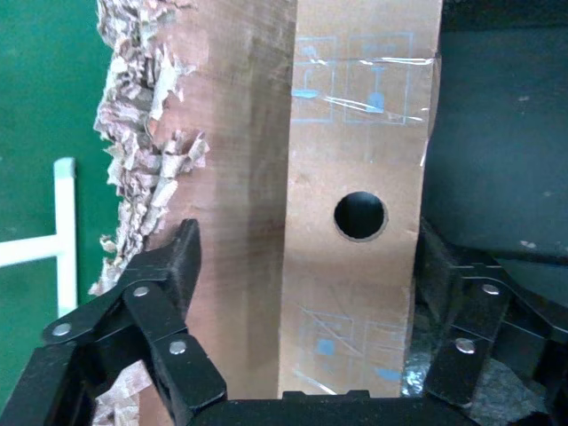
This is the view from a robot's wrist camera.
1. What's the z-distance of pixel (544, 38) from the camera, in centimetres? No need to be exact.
24 cm.
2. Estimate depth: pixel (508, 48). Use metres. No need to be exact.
0.25 m.
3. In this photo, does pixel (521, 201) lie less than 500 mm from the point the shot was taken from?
Yes.
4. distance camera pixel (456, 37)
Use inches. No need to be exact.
10 in.
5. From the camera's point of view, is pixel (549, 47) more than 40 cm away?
No.
